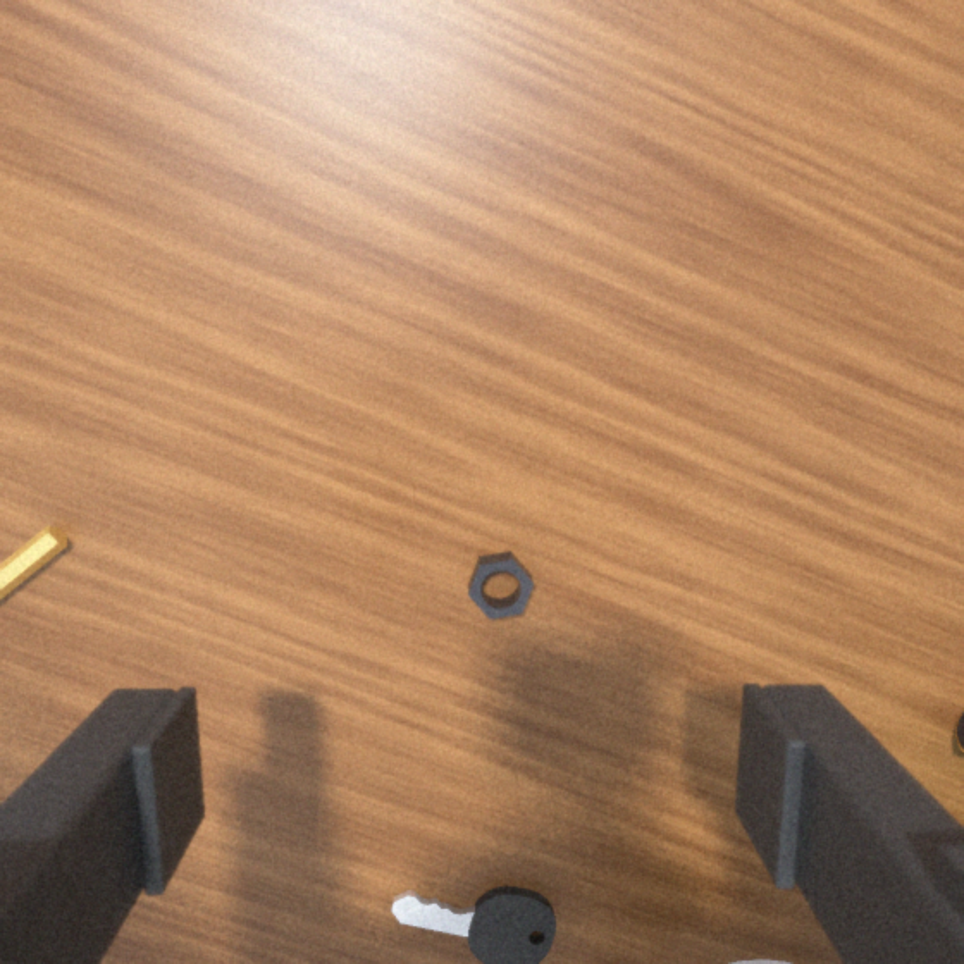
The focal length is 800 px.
(1) For the fingertips to meet the nut, what sideways, vertical and forward/back shift is required in m? A rough figure will do.
Solution: 0.01 right, 0.00 up and 0.06 forward
(2) whats the distance gripper tips -> the key
Measure in m. A rough figure will do.
Solution: 0.10
(3) Quick one: fingertip distance to pixel [315, 73] in m? A rough figure will do.
Solution: 0.13
